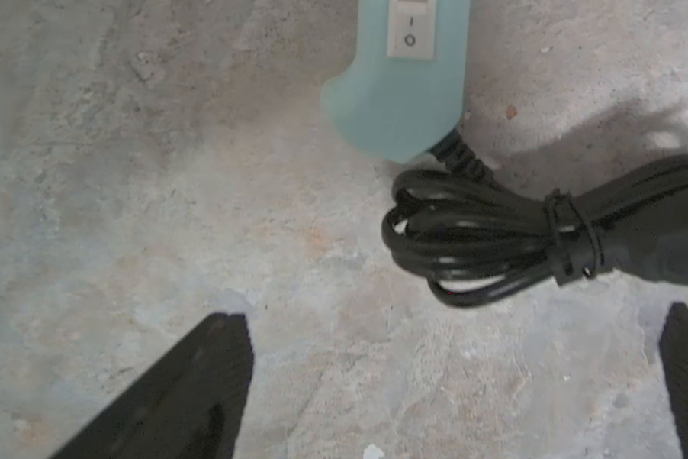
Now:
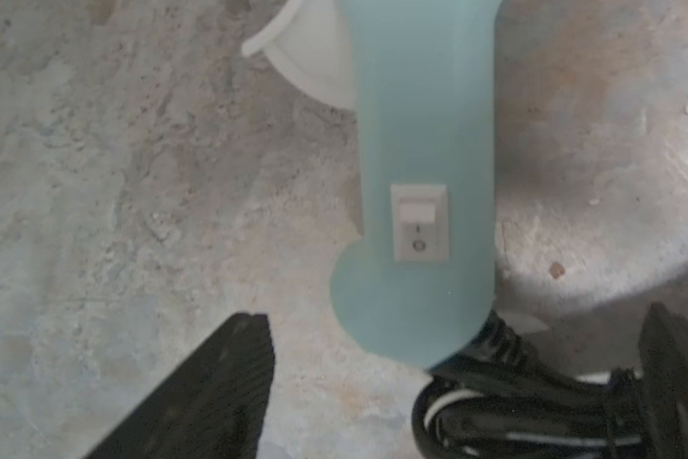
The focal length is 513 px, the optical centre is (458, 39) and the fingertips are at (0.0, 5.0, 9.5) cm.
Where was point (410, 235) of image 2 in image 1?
[403, 29]
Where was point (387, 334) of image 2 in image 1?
[371, 130]
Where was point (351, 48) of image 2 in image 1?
out of view
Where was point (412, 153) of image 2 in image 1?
out of view
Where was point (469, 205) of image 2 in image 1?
[452, 16]
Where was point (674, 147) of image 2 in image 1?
[611, 3]
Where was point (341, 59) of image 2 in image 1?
out of view
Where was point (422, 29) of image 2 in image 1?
out of view
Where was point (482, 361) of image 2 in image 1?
[446, 173]
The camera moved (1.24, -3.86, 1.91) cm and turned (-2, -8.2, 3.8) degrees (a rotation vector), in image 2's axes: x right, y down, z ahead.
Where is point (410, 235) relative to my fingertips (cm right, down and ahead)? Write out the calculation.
In image 1: (403, 29)
Lens distortion: small
Without the rotation = (403, 29) rotated by (2, 8.2, -3.8) degrees = (475, 12)
Parallax in y = 12 - 235 = -223 px
Pixels from centre = 12 - 39 = -27 px
Depth = (focal length * move down - pixels from centre * move ahead) / parallax = (513 * (-3.86) - (-27) * 1.91) / (-223) = (-1980.18 - (-51.57)) / (-223) = -1928.61 / (-223) = 8.6 cm
Right of the camera ≈ -0.8 cm
Down from the camera ≈ 3.1 cm
Offset = (right, down, depth) - fingertips = (-0.8, 3.1, 8.6) - (0.0, 5.0, 9.5) = (-0.8, -1.9, -0.9) cm
Between the fingers? no
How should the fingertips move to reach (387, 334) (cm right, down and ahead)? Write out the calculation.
In image 1: (371, 130)
Lens distortion: small
Without the rotation = (371, 130) rotated by (2, 8.2, -3.8) degrees = (451, 114)
Parallax in y = 114 - 334 = -220 px
Pixels from centre = 114 - 39 = 75 px
Depth = (focal length * move down - pixels from centre * move ahead) / parallax = (513 * (-3.86) - 75 * 1.91) / (-220) = (-1980.18 - 143.25) / (-220) = -2123.43 / (-220) = 9.7 cm
Right of the camera ≈ -1.3 cm
Down from the camera ≈ 5.2 cm
Offset = (right, down, depth) - fingertips = (-1.3, 5.2, 9.7) - (0.0, 5.0, 9.5) = (-1.3, 0.2, 0.2) cm
Between the fingers? yes
